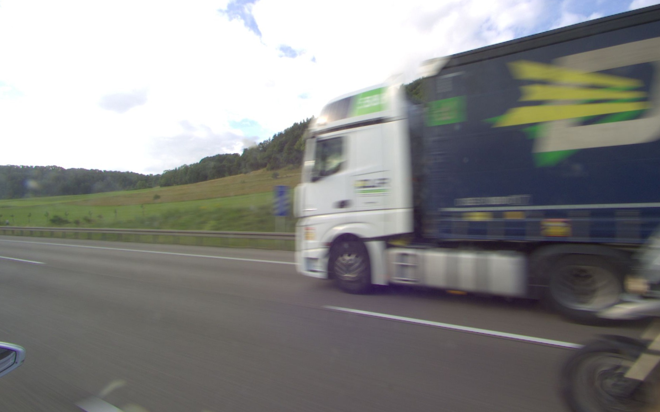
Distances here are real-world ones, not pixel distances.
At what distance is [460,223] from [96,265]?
10576 millimetres

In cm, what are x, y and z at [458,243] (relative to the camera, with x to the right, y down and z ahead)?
(261, 72, 700)

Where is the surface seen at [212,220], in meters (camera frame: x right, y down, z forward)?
(-8.55, 1.00, 25.54)

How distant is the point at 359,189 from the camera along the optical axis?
259 inches

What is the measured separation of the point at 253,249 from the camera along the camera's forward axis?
52.6ft

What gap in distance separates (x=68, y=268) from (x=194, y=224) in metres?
15.2

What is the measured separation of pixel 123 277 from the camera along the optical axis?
867cm

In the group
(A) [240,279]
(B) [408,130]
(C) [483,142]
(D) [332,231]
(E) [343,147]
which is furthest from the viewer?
(A) [240,279]

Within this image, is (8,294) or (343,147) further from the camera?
(8,294)

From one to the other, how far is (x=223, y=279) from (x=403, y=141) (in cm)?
524

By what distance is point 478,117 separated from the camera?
543 cm

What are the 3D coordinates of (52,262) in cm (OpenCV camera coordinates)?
(-919, 180, 1171)

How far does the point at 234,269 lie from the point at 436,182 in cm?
641

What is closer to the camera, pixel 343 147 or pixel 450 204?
pixel 343 147

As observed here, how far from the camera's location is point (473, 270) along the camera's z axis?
5422 mm

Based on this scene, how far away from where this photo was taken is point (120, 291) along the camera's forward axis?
7.00 m

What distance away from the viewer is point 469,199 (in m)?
5.55

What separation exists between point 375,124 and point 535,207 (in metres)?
2.92

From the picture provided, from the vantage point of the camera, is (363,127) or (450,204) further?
(450,204)

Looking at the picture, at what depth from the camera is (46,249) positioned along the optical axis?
16.0 meters

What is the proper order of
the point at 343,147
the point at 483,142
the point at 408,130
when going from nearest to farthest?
the point at 483,142, the point at 408,130, the point at 343,147

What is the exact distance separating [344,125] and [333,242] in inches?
87.0

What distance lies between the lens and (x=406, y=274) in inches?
238
